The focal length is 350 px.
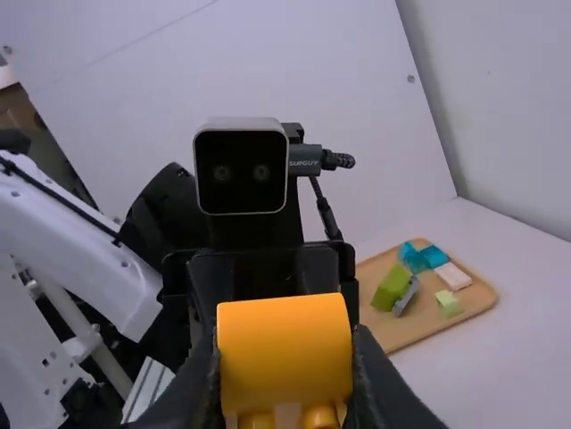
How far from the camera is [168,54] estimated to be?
0.73m

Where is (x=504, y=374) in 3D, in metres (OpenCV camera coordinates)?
(0.253, 0.180, 0.402)

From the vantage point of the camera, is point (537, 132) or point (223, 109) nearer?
point (537, 132)

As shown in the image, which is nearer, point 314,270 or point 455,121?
point 314,270

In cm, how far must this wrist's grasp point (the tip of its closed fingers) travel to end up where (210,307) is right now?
5.0

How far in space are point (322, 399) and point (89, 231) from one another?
0.26 m

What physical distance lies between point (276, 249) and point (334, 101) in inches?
26.42

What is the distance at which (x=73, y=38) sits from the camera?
711 mm

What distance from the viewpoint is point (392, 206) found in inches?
33.55

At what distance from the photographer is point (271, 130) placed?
0.517ft

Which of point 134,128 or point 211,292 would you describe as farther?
point 134,128

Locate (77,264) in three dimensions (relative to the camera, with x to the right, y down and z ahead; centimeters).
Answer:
(-16.0, 3.5, 26.6)

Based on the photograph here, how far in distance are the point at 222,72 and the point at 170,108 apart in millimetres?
136

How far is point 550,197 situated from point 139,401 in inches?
31.17

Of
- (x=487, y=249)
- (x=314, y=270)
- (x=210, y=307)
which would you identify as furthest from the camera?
(x=487, y=249)

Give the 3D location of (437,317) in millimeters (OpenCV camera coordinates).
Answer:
(226, 148, 521)

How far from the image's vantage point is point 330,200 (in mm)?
838

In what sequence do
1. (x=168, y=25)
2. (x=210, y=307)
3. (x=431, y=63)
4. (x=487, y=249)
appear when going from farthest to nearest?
1. (x=431, y=63)
2. (x=168, y=25)
3. (x=487, y=249)
4. (x=210, y=307)

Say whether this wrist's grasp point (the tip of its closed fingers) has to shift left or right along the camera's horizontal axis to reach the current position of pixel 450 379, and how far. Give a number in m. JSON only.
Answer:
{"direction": "right", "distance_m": 0.200}

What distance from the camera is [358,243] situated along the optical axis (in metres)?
0.87

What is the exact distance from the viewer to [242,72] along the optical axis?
748 millimetres

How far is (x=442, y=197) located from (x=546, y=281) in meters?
0.38

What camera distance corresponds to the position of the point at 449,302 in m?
0.50

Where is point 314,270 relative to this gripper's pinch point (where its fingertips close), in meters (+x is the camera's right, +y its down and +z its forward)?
(0.012, -0.012, 0.063)

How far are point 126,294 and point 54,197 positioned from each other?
4.05 inches

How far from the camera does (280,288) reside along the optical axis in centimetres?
17.5

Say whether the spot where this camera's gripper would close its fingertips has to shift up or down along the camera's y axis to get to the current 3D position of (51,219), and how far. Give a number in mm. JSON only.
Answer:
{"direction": "up", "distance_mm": 34}
